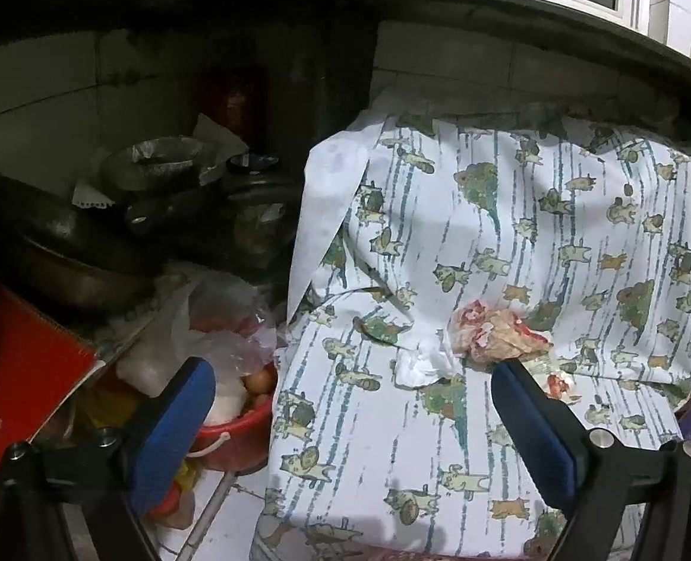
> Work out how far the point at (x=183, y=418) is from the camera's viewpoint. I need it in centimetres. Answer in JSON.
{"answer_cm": 8.9}
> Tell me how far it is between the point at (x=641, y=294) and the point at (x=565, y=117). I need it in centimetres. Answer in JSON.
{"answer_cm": 32.5}
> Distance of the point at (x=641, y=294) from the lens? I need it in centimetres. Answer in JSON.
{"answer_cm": 38.4}
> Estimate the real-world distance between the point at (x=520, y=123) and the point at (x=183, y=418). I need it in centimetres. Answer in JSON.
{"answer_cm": 67.6}
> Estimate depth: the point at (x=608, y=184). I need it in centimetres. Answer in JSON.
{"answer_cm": 37.1}
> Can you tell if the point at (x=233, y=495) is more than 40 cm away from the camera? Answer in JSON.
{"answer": true}
